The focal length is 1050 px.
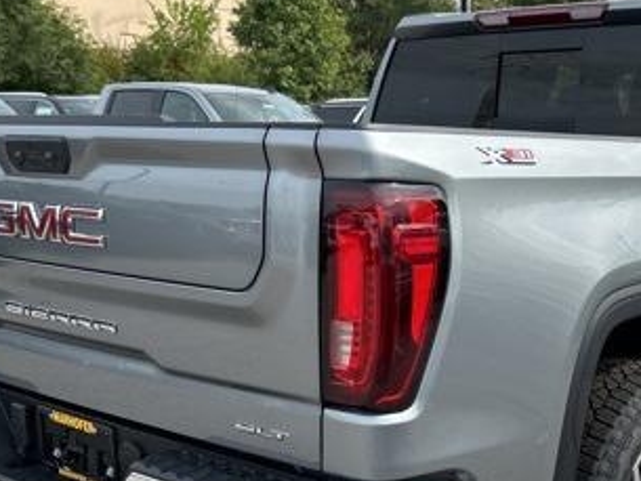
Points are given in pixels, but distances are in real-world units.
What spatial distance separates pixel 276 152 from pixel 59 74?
3344 centimetres

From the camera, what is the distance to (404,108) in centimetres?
429

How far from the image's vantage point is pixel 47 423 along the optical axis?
283 centimetres

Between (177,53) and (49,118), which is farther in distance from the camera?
(177,53)

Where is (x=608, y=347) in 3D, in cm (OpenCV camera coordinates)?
(79, 29, 281)

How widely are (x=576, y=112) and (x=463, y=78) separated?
52 centimetres

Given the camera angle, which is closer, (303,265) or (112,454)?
(303,265)

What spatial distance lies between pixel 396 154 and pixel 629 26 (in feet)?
6.25

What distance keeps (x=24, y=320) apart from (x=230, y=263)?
0.85 m

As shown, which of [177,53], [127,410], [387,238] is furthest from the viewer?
[177,53]

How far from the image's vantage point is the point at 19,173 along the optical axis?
2.78 m

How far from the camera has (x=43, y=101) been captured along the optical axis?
1974cm

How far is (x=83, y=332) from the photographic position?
2663 millimetres

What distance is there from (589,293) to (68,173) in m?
1.28

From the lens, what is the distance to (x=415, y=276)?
209 cm

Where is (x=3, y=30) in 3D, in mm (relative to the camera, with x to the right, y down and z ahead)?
(-9119, -6061, 32138)

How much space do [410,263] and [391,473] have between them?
43cm

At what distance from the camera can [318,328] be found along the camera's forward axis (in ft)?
6.94

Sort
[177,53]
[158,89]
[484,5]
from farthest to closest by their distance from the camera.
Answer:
[484,5] > [177,53] > [158,89]

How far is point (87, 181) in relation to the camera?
257 cm

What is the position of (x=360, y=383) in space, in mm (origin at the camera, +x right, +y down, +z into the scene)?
(80, 287, 2092)

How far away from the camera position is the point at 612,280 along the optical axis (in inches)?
97.6
